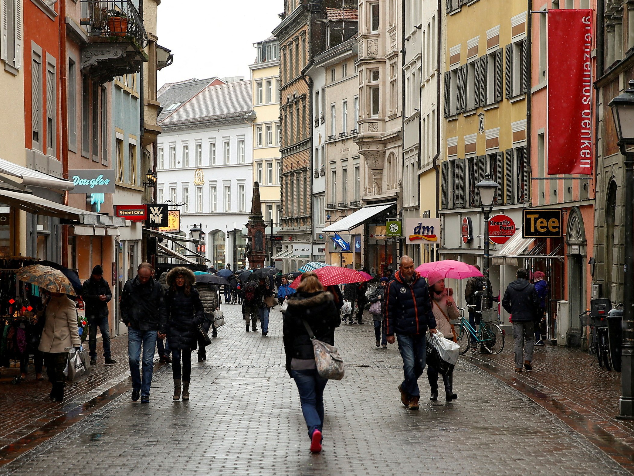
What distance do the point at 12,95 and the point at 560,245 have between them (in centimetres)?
1492

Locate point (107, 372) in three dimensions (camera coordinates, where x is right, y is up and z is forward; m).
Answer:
(-3.52, -2.26, 21.92)

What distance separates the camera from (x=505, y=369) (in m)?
23.3

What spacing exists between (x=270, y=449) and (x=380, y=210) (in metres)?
52.2

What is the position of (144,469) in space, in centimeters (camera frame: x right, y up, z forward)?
(-148, -198, 1123)

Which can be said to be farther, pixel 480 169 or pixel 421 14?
pixel 421 14

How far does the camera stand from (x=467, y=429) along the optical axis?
14390 mm

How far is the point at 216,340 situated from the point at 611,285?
1113 cm

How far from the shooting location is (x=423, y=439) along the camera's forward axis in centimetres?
1348

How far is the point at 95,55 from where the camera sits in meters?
33.9

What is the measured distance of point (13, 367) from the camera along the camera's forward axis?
21826mm

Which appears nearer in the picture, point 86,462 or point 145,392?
point 86,462

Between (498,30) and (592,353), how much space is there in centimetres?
1703

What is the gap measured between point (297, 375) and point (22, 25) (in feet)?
53.3

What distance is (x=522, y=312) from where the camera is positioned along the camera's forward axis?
2288 cm

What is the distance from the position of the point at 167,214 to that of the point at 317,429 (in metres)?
42.7

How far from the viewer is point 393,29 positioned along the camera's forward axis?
6596 centimetres

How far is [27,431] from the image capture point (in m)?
13.8

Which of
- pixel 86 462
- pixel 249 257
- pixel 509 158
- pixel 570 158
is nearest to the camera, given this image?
pixel 86 462

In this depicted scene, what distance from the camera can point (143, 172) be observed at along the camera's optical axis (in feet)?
155

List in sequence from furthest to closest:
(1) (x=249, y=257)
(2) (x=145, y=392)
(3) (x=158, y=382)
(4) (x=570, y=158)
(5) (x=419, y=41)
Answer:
(1) (x=249, y=257), (5) (x=419, y=41), (4) (x=570, y=158), (3) (x=158, y=382), (2) (x=145, y=392)

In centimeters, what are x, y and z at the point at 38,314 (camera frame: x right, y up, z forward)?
(-408, -112, 1910)

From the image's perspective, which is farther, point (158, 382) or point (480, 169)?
point (480, 169)
